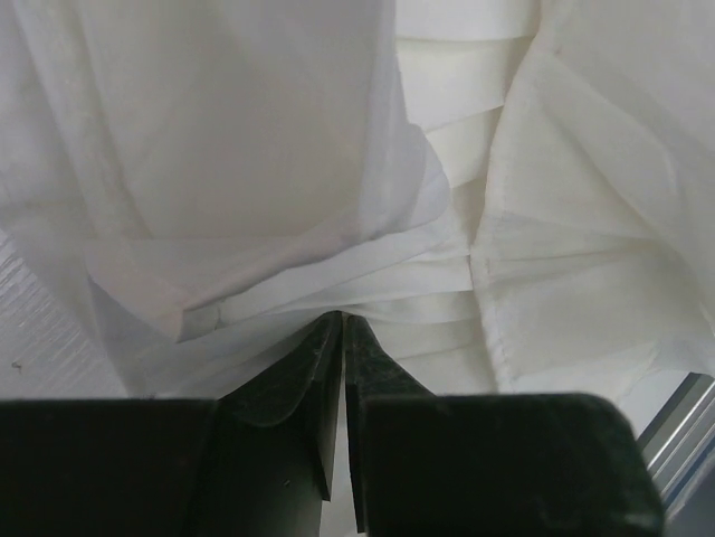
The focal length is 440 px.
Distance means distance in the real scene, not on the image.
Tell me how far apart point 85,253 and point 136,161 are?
1.14 inches

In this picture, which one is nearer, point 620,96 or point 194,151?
point 194,151

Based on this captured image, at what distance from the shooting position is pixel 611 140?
180 millimetres

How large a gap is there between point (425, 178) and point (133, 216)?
94 mm

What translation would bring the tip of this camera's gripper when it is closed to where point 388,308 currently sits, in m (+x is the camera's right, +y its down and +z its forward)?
(0.016, -0.004, 0.014)

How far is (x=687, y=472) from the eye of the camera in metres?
0.36

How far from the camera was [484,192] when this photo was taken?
16.8 centimetres

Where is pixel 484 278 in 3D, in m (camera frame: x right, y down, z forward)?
(0.050, 0.001, 0.178)

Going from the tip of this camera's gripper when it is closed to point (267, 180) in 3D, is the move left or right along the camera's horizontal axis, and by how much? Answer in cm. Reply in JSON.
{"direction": "left", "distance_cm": 2.4}

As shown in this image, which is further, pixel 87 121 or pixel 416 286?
pixel 416 286

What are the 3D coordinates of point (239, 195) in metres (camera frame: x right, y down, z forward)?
(-0.038, -0.025, 0.136)

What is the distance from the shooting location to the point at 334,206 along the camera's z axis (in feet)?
0.48

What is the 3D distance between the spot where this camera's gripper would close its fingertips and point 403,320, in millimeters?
30

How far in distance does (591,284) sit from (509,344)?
0.05m

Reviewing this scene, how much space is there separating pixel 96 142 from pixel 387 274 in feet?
0.32

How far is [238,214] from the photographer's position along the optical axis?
0.14 m

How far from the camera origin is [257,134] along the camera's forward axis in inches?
5.23

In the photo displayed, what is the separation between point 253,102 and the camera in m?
0.13

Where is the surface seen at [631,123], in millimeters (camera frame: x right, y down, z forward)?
(113, -63, 181)

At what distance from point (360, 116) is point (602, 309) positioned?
14.9 cm

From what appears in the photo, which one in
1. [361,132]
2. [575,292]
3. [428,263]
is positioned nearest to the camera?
[361,132]

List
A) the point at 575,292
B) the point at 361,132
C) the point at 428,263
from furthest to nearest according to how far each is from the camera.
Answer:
the point at 575,292, the point at 428,263, the point at 361,132

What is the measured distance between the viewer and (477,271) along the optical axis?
17.6cm

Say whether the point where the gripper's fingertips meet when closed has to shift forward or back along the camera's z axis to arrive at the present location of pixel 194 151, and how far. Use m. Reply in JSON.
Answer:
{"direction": "back", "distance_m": 0.022}

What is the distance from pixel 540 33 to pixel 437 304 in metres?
0.11

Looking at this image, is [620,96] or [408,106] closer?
[408,106]

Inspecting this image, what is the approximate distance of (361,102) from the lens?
139 millimetres
